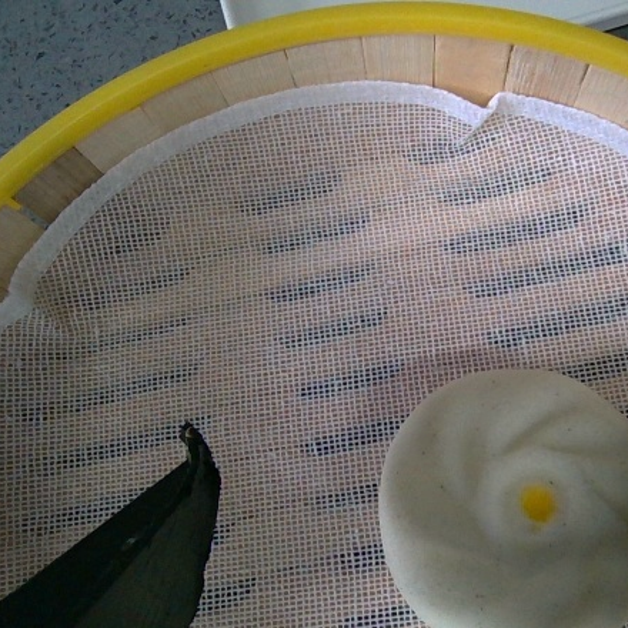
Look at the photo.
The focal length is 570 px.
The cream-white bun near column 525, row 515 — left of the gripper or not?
No
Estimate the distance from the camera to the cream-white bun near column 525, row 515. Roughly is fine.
4 in
